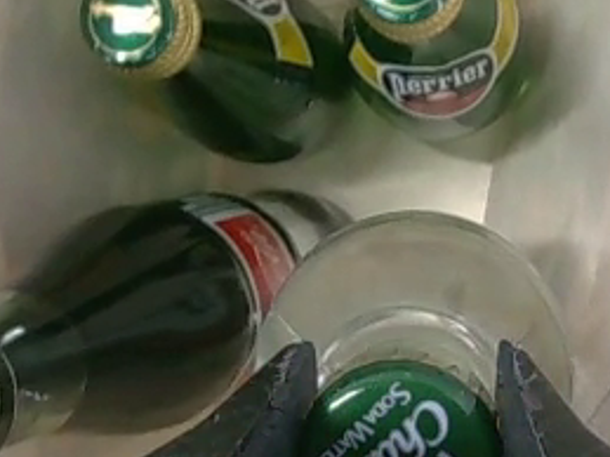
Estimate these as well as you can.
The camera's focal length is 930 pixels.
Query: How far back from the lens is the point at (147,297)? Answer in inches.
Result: Maybe 9.0 in.
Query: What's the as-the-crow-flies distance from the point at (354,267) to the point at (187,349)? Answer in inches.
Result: My estimate is 3.4 in.
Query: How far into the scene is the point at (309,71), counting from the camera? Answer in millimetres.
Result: I'd say 322 mm.
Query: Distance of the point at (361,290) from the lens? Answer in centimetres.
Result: About 16.3 cm.
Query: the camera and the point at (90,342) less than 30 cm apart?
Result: Yes
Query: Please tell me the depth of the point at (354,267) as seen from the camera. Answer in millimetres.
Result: The depth is 169 mm.
